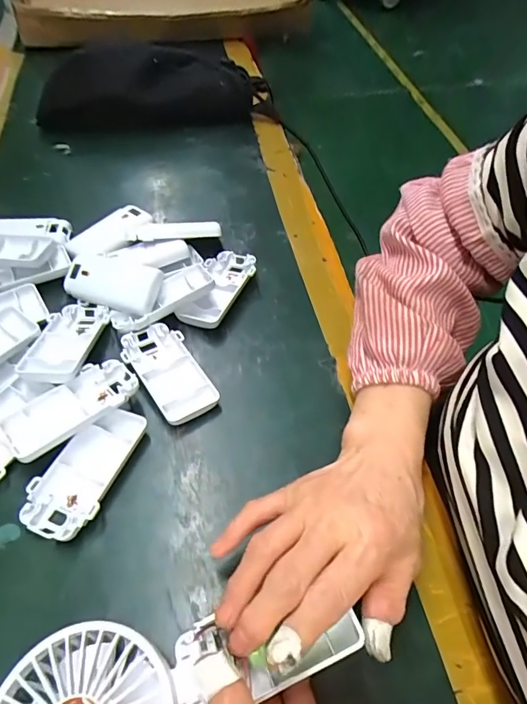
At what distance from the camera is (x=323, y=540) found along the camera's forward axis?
8.96 inches

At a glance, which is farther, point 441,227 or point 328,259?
point 328,259

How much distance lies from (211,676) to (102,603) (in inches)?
3.55

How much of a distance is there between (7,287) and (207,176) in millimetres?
276

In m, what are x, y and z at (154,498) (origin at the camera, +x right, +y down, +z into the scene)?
(-0.075, 0.101, 0.307)

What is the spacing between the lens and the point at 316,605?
0.701 feet

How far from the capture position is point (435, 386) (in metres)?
0.30

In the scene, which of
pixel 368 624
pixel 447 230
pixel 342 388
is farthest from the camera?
pixel 342 388

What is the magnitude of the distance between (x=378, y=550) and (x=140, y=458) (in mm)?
185

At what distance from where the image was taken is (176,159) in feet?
1.88

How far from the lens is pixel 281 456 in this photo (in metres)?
0.33

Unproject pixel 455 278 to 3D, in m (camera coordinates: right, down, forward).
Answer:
(0.137, -0.052, 0.317)

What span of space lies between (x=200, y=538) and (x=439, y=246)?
260 mm

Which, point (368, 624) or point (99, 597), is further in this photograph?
point (99, 597)

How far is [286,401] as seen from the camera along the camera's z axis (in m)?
0.36

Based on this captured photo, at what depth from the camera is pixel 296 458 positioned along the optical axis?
32.8 cm

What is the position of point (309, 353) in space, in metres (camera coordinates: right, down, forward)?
(0.040, 0.001, 0.387)

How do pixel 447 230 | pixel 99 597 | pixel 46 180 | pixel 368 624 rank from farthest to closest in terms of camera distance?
1. pixel 46 180
2. pixel 447 230
3. pixel 99 597
4. pixel 368 624

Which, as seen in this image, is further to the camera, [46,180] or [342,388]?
[46,180]

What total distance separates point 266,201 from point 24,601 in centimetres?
44.6

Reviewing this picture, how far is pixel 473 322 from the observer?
1.077 ft

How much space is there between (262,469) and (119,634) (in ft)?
0.44

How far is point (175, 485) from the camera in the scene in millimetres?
313
